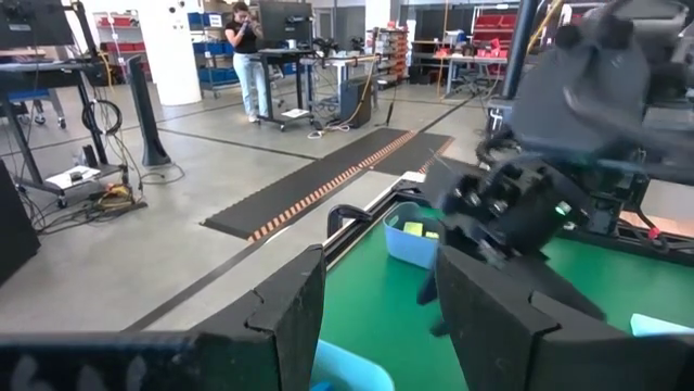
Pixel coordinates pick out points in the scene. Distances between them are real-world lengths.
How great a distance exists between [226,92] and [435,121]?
12.263 feet

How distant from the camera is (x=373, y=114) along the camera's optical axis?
16.172 ft

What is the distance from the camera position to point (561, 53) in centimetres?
19.4

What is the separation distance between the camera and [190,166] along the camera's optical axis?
3301 mm

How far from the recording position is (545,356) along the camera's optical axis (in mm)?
56

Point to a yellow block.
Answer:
(412, 229)

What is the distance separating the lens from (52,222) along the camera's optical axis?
2.382 metres

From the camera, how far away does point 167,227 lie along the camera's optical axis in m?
2.312

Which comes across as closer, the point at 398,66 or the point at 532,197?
the point at 532,197

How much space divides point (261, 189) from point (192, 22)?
4.175 metres

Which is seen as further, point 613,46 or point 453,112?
point 453,112

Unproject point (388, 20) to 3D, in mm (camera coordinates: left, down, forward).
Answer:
(-638, -2942, 5765)

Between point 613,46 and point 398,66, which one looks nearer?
point 613,46

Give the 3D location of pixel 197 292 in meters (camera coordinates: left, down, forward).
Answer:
(0.758, 0.468, 1.739)

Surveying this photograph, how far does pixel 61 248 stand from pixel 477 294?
2.725m

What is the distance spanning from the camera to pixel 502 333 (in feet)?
0.225

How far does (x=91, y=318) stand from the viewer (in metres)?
1.585

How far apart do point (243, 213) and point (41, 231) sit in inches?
50.63
